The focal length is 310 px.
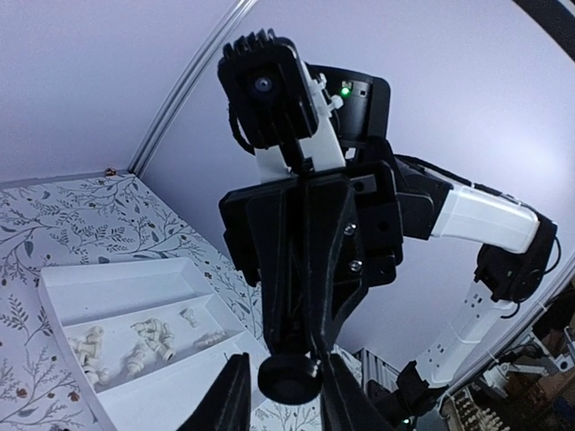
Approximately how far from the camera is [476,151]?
55.2cm

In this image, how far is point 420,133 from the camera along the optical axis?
0.576 m

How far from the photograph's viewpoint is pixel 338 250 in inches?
4.88

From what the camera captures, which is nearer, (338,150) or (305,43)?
(338,150)

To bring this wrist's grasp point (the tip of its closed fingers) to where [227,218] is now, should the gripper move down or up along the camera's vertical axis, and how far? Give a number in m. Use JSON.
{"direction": "up", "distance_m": 0.048}

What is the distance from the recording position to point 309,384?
81 mm

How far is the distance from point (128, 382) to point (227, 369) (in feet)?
0.847

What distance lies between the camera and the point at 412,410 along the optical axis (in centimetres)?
42.5

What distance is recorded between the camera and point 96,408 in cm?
21.2

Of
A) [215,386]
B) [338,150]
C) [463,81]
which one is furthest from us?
[463,81]

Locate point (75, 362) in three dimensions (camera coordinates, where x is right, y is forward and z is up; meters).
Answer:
(-0.203, 0.226, -0.147)

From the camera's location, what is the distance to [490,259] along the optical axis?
364 mm

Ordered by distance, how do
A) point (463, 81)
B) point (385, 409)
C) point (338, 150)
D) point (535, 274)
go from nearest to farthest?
1. point (338, 150)
2. point (535, 274)
3. point (385, 409)
4. point (463, 81)

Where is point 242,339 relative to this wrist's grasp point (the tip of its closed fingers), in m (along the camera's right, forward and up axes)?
(-0.067, 0.352, -0.148)

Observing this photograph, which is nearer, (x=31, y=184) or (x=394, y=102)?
(x=31, y=184)

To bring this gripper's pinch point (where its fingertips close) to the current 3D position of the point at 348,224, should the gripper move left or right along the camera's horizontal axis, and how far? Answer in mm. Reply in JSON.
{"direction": "right", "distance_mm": 29}

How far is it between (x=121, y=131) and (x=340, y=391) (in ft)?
2.232

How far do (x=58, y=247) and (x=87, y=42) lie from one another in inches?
12.41

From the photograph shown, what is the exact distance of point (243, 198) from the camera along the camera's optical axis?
0.522 ft

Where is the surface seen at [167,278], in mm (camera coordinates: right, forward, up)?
(-191, 468, -110)

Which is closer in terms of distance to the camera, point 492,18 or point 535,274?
point 535,274

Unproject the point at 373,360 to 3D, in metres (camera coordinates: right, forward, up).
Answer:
(0.217, 0.670, -0.366)

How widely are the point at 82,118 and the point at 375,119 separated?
1.671 feet

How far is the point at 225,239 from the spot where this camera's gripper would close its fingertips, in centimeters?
9.2

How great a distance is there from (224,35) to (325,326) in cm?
70.6

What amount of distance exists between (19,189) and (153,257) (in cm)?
26.5

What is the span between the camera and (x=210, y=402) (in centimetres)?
6.3
